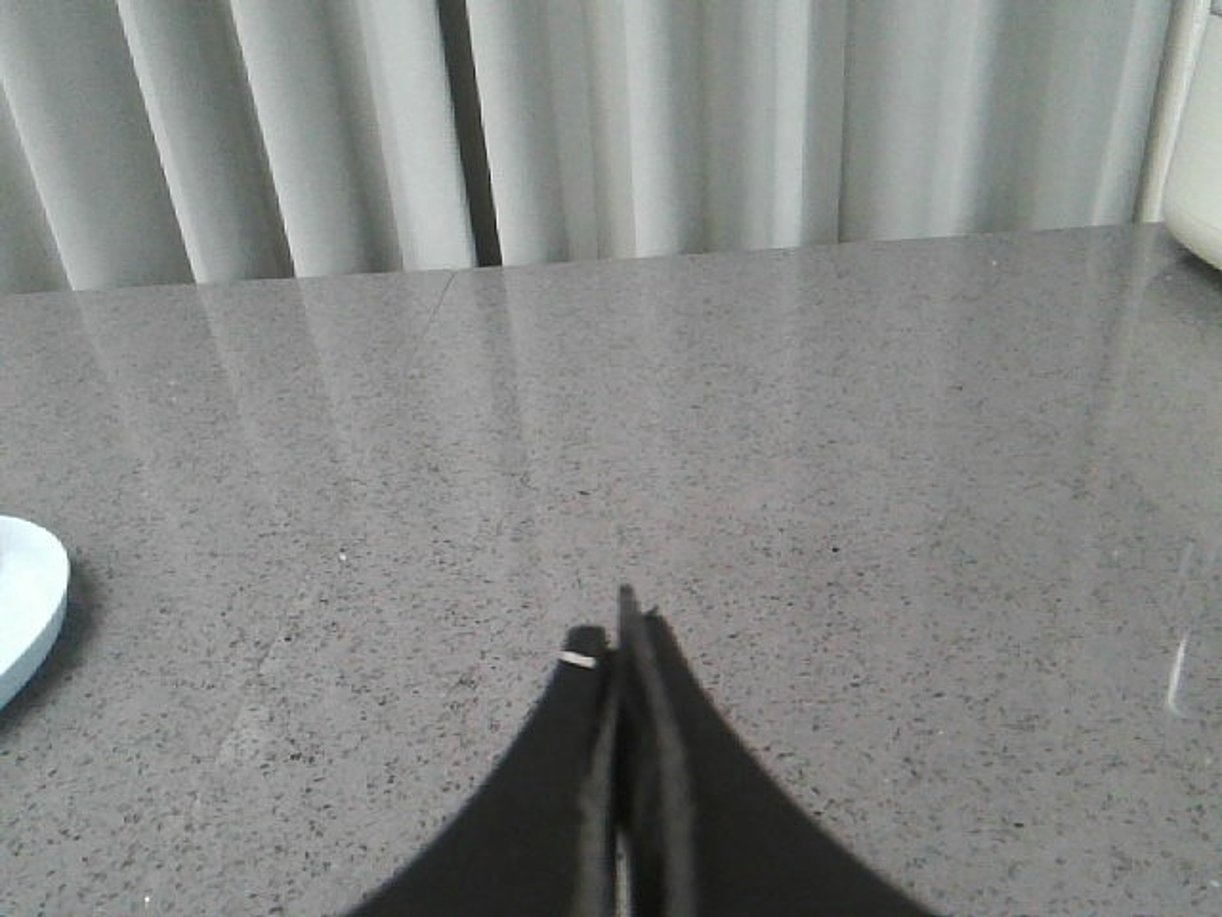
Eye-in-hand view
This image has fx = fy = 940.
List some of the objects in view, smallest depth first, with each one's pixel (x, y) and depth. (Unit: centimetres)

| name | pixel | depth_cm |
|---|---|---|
| white cylindrical object | [1194, 180] | 64.6 |
| white curtain | [142, 142] | 77.2 |

